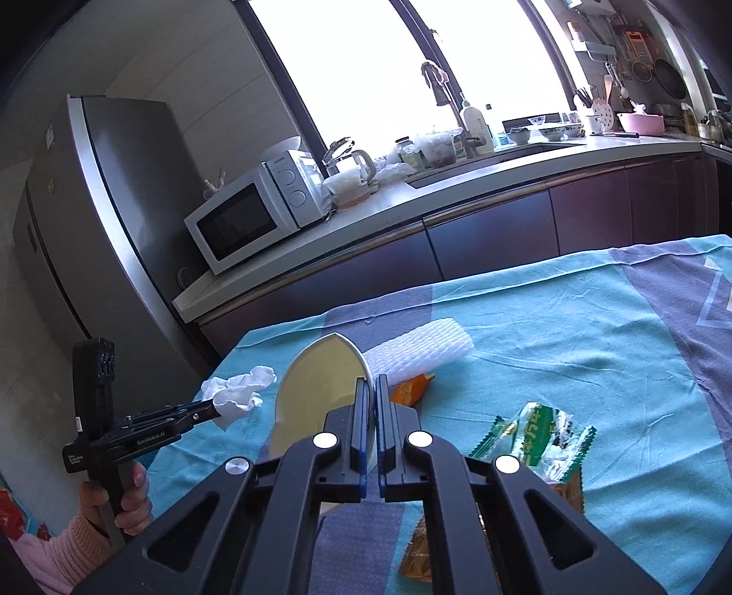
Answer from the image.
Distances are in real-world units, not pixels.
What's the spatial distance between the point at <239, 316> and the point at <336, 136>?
35.9 inches
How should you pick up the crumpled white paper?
Pinch it lightly so it doesn't tear.
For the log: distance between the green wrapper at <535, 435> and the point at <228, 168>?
52.6 inches
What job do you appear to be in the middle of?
It looks like I am helping clear wrappers and other litter off a table.
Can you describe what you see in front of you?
A kitchen with a table covered by a blue and purple cloth, where my gripper holds a pale yellow item among snack wrappers and white foam netting, while a hand-held gripper on the left holds crumpled white paper.
